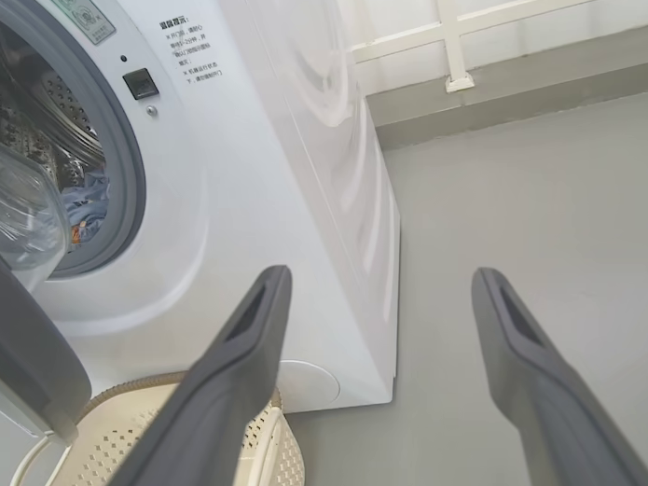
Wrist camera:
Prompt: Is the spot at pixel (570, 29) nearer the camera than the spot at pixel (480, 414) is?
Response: No.

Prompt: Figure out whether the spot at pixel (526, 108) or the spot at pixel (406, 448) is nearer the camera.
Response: The spot at pixel (406, 448).

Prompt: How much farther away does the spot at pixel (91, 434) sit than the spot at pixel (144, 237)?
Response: 10.8 cm.

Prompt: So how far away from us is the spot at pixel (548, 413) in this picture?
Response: 6.8 cm.

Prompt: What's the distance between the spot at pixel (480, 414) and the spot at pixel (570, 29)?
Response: 114.2 cm.

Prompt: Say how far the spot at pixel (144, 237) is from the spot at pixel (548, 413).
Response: 47.9 cm.

